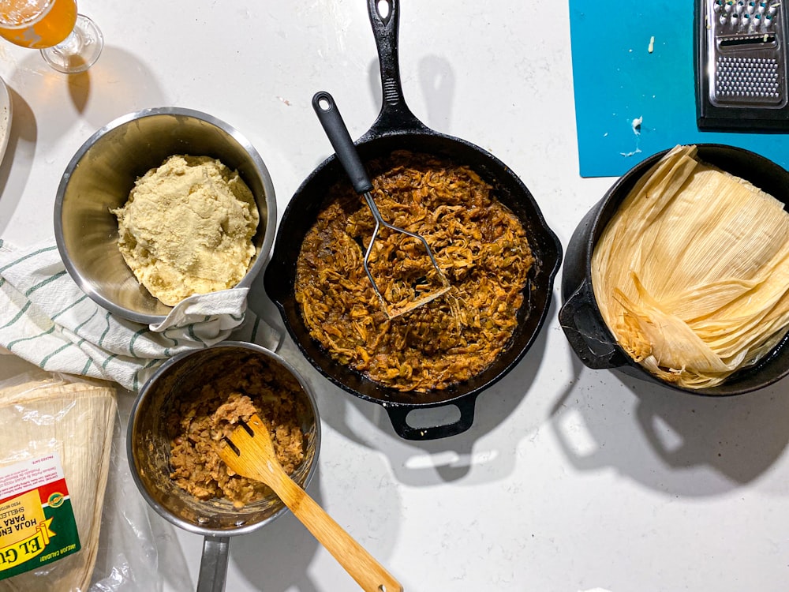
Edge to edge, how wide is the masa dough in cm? It measures about 14.9cm.
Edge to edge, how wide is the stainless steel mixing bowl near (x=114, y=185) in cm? It measures about 21.9cm.
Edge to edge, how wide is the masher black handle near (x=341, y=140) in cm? It measures about 2.0cm.
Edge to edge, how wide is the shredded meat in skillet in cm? It measures about 24.8cm.
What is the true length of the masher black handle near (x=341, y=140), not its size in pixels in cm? About 11.0cm, I think.
